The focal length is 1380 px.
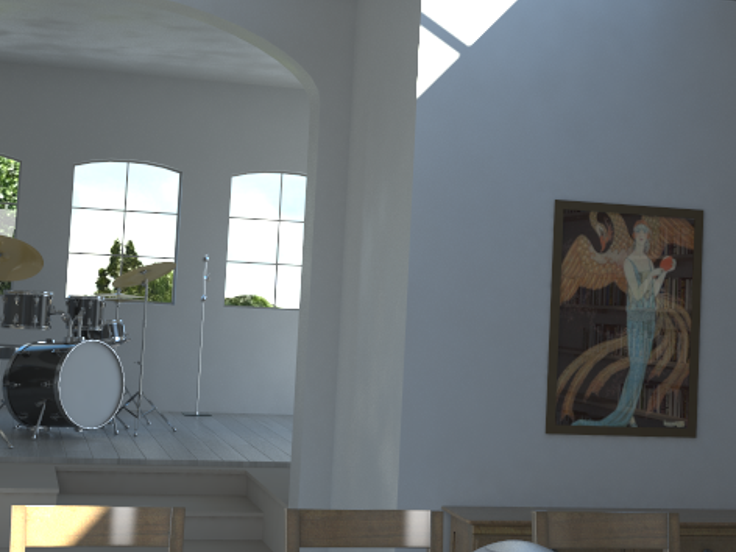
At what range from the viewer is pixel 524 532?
584cm

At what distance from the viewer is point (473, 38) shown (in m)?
6.14

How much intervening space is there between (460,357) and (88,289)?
6.67 m

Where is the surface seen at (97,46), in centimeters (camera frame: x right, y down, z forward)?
(-212, -180, 1076)

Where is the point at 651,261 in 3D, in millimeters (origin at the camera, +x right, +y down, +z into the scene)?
(1298, -69, 6341)

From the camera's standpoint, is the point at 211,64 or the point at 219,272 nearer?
the point at 211,64

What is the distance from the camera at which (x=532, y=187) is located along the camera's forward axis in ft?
20.3

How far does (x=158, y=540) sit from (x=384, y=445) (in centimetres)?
254

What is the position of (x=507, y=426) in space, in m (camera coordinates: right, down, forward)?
(0.62, 0.66, 6.17)

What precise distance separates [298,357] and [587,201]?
1.97m

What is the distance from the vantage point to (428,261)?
6084 mm

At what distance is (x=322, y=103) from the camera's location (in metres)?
7.27

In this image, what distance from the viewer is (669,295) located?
6362 millimetres

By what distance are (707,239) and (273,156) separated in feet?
21.5

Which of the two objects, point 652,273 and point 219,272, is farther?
point 219,272

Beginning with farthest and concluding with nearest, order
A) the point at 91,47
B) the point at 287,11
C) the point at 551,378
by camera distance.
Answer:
the point at 91,47 → the point at 287,11 → the point at 551,378

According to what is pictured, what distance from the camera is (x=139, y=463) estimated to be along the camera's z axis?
8.81 meters

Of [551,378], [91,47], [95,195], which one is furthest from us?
[95,195]

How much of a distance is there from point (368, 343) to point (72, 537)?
118 inches

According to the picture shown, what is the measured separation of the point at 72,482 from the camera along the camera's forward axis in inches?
337

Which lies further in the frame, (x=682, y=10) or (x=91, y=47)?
(x=91, y=47)

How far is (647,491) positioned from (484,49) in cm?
214

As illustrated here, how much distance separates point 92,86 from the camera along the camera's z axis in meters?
12.0
